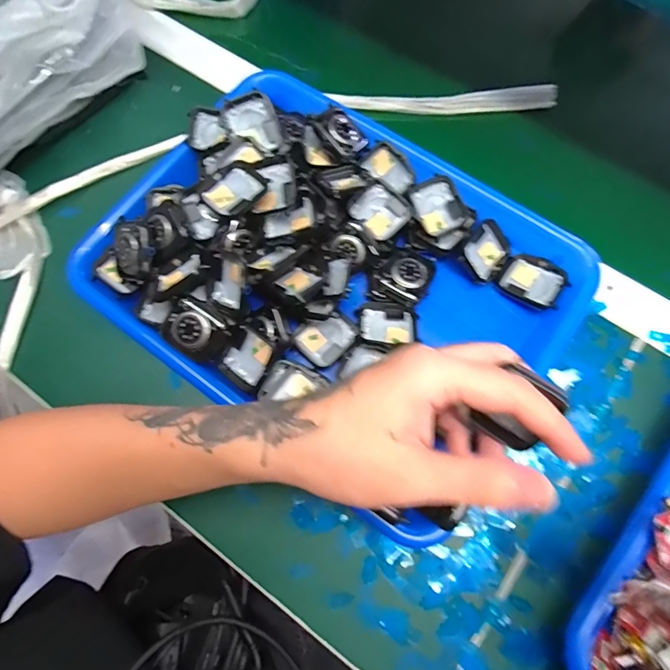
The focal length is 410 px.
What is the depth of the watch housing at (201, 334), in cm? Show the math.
Edge pixels: (169, 313), (224, 349)
Physical size ≈ 4.5 cm
Size in pixels = √((224 - 169)² + (349 - 313)²) = 66 px
Depth = focal length × physical size / size in pixels = 410 × 4.5 / 66 = 28.0 cm
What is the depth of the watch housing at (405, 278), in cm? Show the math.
Edge pixels: (368, 277), (433, 277)
Physical size ≈ 5.0 cm
Size in pixels = 433 - 368 = 65 px
Depth = focal length × physical size / size in pixels = 410 × 5.0 / 65 = 31.5 cm
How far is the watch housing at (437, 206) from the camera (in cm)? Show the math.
Edge pixels: (422, 182), (452, 232)
Physical size ≈ 4.4 cm
Size in pixels = √((452 - 422)² + (232 - 182)²) = 58 px
Depth = focal length × physical size / size in pixels = 410 × 4.4 / 58 = 31.1 cm
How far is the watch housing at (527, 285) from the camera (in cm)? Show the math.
Edge pixels: (505, 263), (558, 297)
Physical size ≈ 4.8 cm
Size in pixels = √((558 - 505)² + (297 - 263)²) = 63 px
Depth = focal length × physical size / size in pixels = 410 × 4.8 / 63 = 31.2 cm
